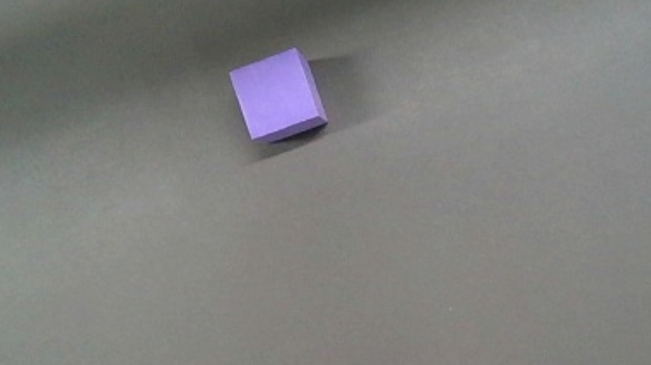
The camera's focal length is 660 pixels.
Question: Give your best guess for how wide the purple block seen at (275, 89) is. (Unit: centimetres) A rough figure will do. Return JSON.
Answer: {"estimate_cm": 7}

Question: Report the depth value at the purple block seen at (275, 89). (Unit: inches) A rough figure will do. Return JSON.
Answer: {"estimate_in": 22}

